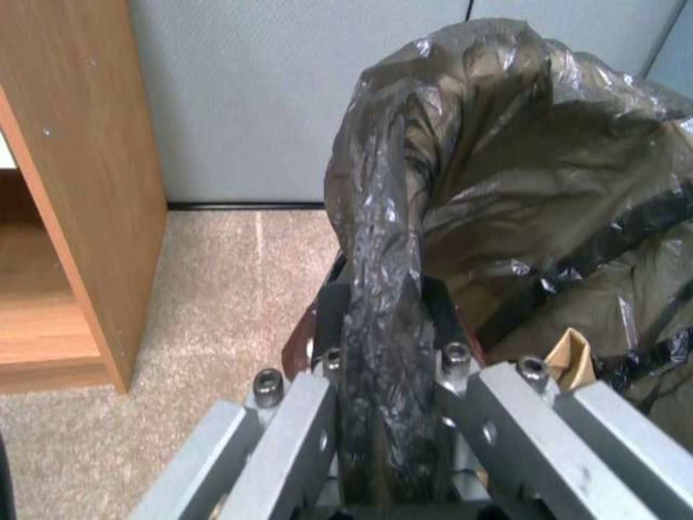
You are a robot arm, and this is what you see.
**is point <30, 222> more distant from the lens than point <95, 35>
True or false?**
true

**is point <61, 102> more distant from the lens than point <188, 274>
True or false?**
false

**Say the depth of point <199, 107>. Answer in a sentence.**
The camera's distance to point <199, 107> comes out to 636 mm.

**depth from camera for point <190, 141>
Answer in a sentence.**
The camera sees point <190, 141> at a depth of 670 mm.

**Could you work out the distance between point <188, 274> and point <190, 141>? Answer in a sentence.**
The straight-line distance between point <188, 274> and point <190, 141> is 189 mm.

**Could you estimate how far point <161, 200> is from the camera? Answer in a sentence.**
In this image, the depth of point <161, 200> is roughly 686 mm.

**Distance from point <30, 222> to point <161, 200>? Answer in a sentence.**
Point <161, 200> and point <30, 222> are 199 mm apart.

